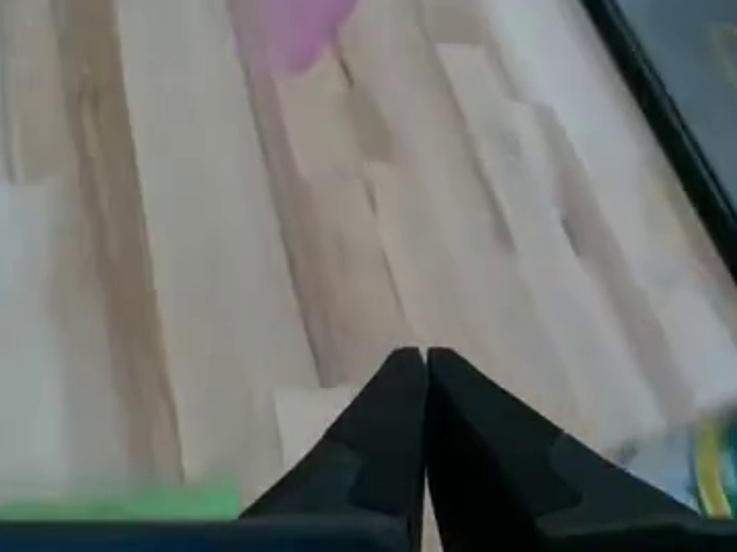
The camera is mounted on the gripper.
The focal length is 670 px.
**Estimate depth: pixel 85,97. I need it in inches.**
13.6 inches

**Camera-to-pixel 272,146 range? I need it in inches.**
14.9 inches

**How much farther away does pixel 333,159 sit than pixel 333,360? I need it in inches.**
2.4 inches

